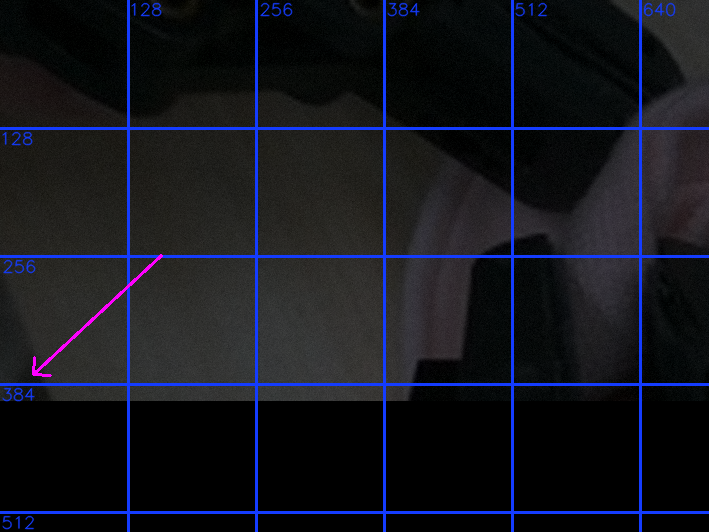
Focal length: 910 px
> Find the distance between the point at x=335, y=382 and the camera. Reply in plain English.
That's 143 millimetres.
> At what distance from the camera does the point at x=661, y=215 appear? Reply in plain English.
About 90 millimetres from the camera.
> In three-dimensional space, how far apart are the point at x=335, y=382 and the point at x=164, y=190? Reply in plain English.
Estimated: 48 millimetres.
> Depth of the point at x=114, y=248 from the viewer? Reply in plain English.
Close to 166 millimetres.
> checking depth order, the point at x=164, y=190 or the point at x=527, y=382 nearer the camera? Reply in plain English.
The point at x=527, y=382 is closest.
